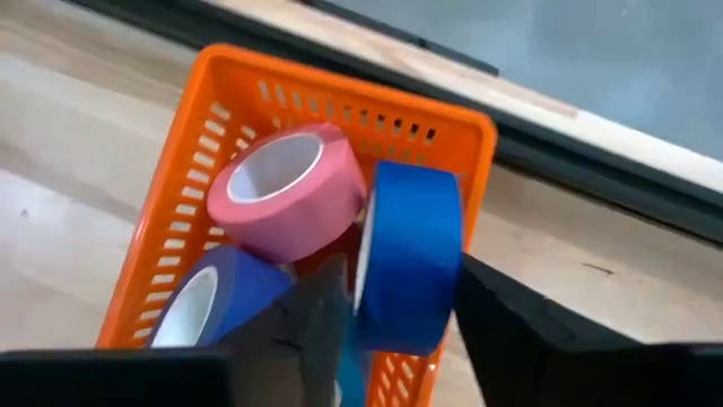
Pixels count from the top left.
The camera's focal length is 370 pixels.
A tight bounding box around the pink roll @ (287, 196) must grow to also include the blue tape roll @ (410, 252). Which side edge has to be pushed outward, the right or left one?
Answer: right
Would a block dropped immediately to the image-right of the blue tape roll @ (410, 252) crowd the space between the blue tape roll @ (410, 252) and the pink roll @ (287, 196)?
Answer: no
